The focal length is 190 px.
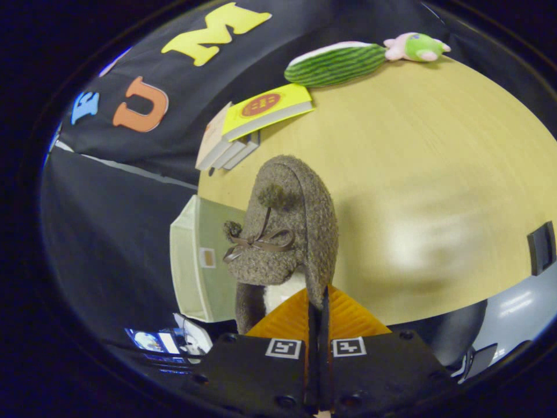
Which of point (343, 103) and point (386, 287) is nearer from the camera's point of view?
point (386, 287)

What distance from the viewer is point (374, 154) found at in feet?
0.995

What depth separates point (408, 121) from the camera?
10.22 inches

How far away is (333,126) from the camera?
381 mm

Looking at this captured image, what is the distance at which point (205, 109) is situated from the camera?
0.630 m

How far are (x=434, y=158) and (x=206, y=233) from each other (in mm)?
436

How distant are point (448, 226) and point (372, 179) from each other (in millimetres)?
163

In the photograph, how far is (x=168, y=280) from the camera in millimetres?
964

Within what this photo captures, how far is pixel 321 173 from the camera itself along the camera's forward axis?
37.9 cm

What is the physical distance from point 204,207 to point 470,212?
0.475 metres

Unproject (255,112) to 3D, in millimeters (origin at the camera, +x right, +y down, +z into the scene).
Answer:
(-81, -308, 473)

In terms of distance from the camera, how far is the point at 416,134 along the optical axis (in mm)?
247

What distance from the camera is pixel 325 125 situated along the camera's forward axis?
0.397 meters

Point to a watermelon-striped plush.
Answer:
[337,62]

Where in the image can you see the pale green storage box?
(192,261)

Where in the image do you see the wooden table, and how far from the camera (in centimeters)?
(433, 174), 22.4 centimeters

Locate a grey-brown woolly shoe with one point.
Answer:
[288, 226]

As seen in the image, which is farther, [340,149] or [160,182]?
[160,182]

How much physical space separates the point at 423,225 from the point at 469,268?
0.116 meters

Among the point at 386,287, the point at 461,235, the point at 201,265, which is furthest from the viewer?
the point at 201,265

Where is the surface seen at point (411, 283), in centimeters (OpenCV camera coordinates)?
(20.4, 13.7, 22.4)
